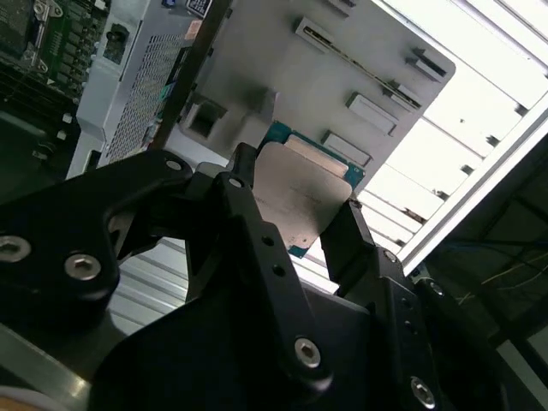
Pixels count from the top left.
The spot at pixel (520, 259): less than 57 cm from camera? True or false?
False
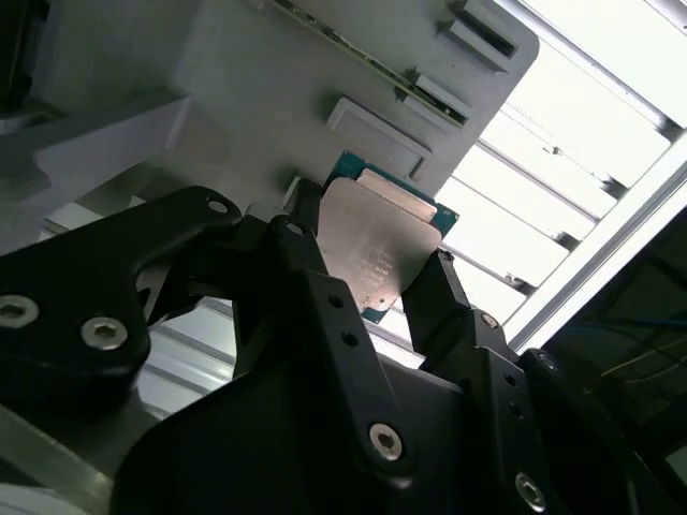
The spot at pixel (84, 164): less than 9.3 cm from camera? True or false?
False
